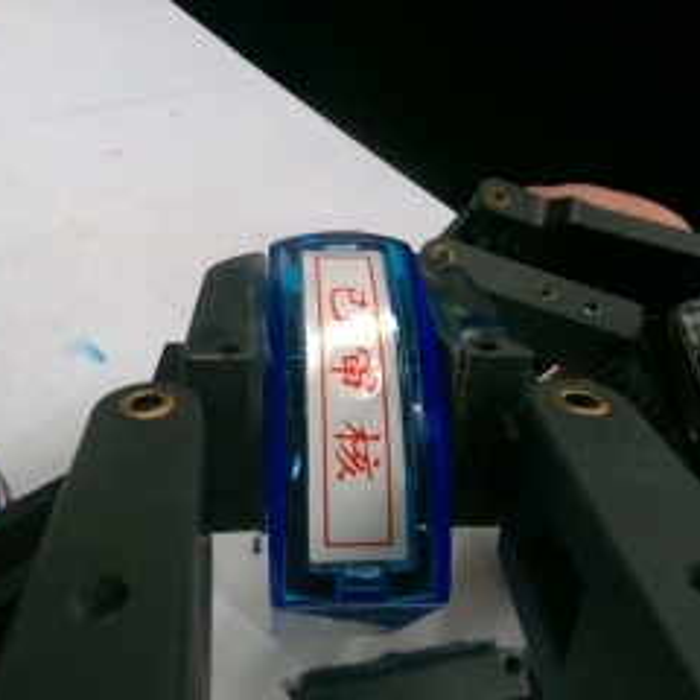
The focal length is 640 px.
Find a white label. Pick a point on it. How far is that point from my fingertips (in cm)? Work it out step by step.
Where the fingertips would meet: at (325, 323), depth ≈ 10.8 cm
White label: at (354, 430), depth ≈ 8.7 cm
Ahead = object depth - fingertip depth = 8.7 - 10.8 = -2.1 cm
Right of the fingertips ≈ 0.3 cm
Down from the fingertips ≈ 1.6 cm
Total distance = sqrt(ahead^2 + right^2 + down^2) = sqrt((-2.1)^2 + 0.3^2 + 1.6^2) = 2.7 cm
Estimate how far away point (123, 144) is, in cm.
32.1
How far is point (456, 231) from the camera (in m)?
0.149
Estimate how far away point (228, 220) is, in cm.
31.7
